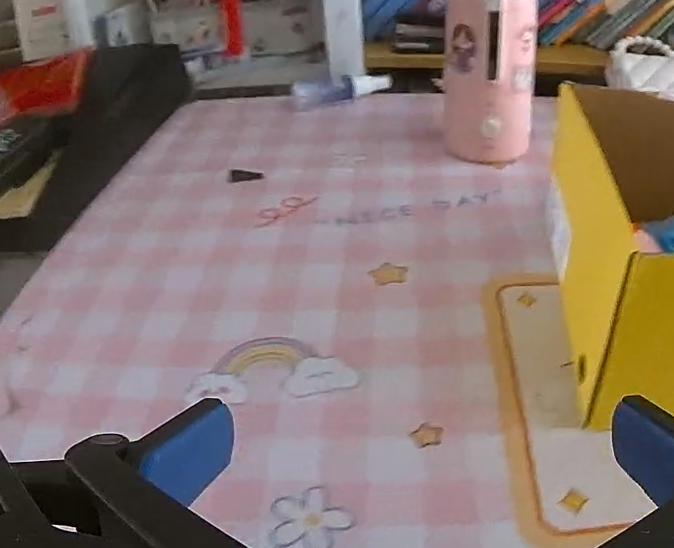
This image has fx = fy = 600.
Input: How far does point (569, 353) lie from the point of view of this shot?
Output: 34.1 centimeters
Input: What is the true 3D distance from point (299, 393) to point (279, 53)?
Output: 65.4 centimeters
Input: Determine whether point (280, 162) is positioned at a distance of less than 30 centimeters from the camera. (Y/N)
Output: N
